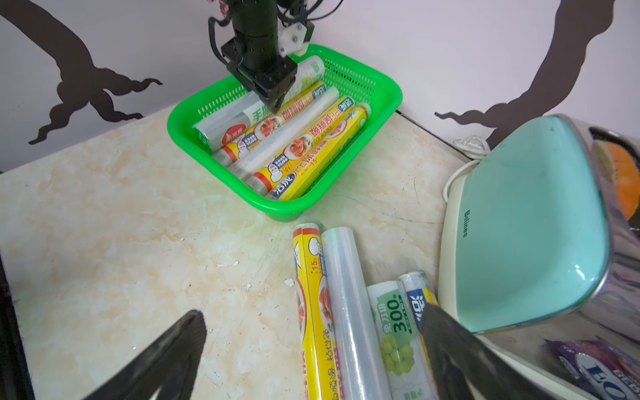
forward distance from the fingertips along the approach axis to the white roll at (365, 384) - 5.9 centimeters.
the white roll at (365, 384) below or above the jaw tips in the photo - Below.
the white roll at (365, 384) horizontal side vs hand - Right.
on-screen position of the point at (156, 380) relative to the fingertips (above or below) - Below.
